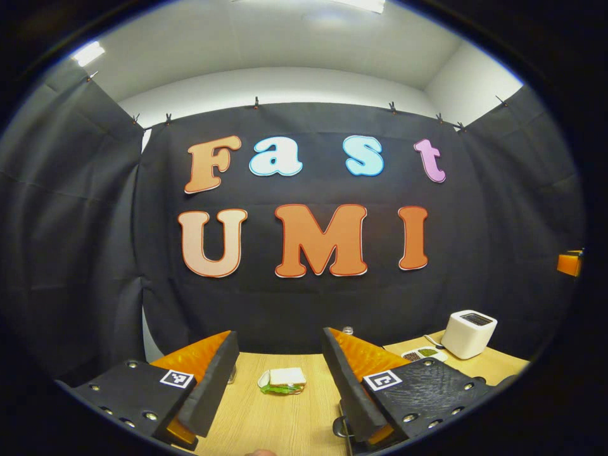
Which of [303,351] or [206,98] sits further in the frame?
[206,98]

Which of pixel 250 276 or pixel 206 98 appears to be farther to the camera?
pixel 206 98

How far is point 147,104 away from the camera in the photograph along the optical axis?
34.48 inches

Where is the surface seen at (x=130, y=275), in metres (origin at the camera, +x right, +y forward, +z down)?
(-0.732, 0.606, 0.235)

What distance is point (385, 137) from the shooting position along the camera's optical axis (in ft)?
2.683

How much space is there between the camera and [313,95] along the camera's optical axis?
941mm

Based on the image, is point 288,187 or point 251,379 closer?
point 251,379

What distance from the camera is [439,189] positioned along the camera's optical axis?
2.484 feet

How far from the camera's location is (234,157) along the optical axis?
32.17 inches

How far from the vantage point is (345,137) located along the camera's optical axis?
2.713ft

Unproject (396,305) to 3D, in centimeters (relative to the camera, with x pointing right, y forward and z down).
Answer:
(37.7, 68.9, 34.2)

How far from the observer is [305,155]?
81.6 centimetres

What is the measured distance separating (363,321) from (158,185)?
115.3 cm

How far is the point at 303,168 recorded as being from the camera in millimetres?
804

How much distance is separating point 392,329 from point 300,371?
42.8 cm

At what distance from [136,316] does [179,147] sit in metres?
0.941

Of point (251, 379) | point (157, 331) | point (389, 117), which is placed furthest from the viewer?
point (389, 117)

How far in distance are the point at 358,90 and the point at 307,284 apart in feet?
4.184

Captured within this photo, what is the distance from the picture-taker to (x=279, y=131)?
83.5cm

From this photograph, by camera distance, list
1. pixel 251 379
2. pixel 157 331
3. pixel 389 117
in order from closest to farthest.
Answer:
pixel 251 379, pixel 157 331, pixel 389 117

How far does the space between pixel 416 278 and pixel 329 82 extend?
1.341 meters

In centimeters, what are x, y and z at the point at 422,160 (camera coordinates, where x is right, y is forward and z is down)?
(56.4, 78.4, -35.4)

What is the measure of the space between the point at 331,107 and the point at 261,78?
587 millimetres
